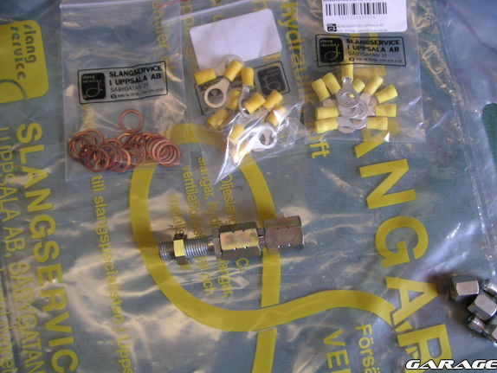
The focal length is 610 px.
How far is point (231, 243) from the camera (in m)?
0.375
